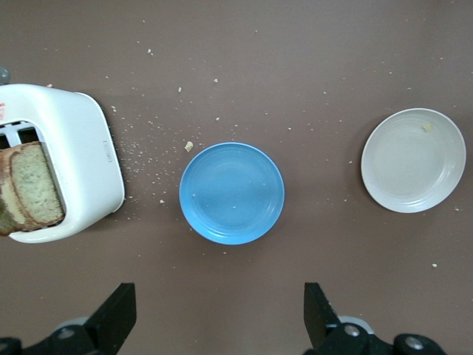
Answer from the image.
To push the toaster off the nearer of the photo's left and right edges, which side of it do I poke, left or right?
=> right
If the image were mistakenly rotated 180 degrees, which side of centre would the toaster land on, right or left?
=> right
